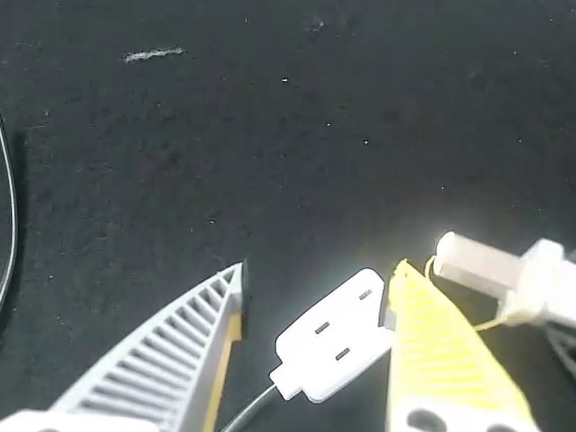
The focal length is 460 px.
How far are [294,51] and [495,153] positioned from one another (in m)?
0.132

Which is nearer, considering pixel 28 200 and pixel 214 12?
pixel 28 200

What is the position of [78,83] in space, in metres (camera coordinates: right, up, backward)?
(-0.119, 0.075, -0.265)

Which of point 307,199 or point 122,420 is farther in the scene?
point 307,199

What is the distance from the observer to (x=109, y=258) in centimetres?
20.9

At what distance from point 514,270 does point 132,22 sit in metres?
0.283

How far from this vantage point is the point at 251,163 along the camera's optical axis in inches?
9.42

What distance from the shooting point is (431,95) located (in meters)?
0.266

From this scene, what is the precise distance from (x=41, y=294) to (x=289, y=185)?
0.394 ft

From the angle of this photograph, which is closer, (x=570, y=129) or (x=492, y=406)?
(x=492, y=406)

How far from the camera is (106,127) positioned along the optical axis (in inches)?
9.79

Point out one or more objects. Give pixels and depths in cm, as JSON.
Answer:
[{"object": "white outlet socket", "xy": [334, 336], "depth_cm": 17.4}]

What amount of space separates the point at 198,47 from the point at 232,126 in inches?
2.68

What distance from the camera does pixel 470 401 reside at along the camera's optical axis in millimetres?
75

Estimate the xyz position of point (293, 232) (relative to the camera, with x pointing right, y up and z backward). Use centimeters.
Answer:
(0.2, -0.8, -21.9)

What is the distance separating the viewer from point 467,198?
230 mm

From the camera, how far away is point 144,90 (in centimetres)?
26.4

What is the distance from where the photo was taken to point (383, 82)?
27.1 centimetres
